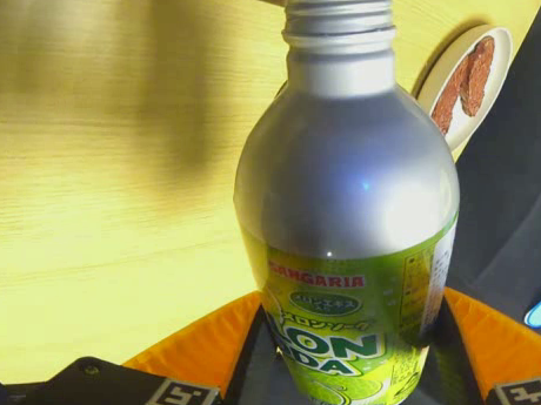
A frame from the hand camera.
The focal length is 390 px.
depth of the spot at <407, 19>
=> It's roughly 28.5 centimetres from the lens.
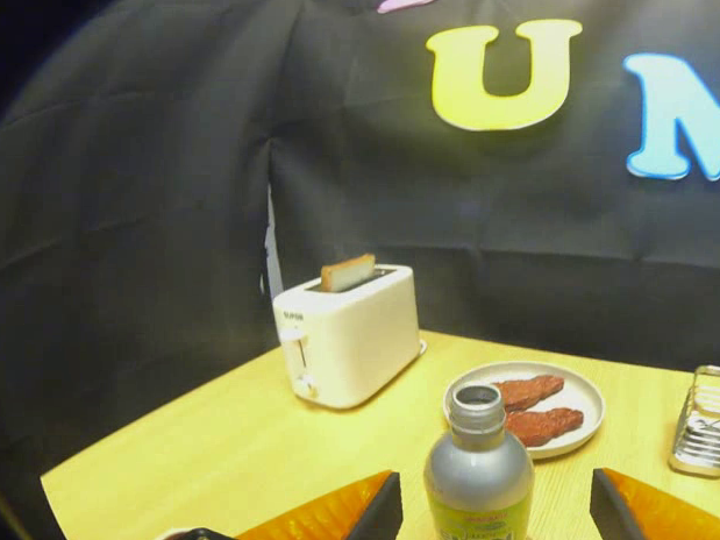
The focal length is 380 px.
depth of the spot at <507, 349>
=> It's roughly 55.5 centimetres from the lens.
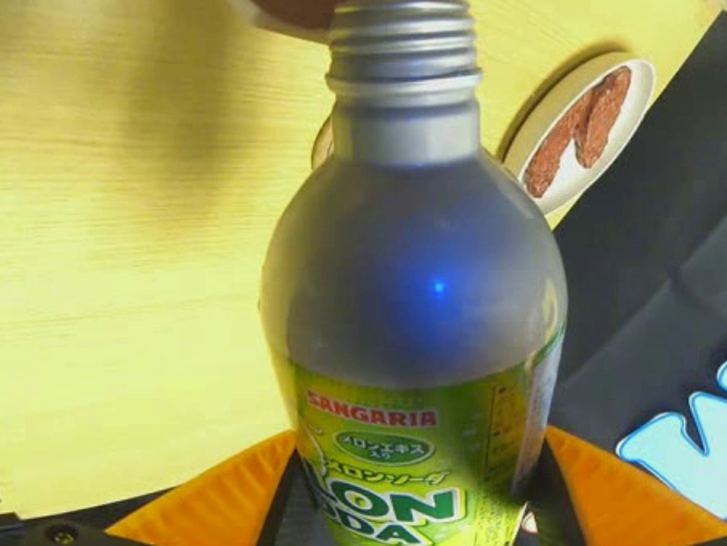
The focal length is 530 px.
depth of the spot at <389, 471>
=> It's roughly 10.0 centimetres from the lens.
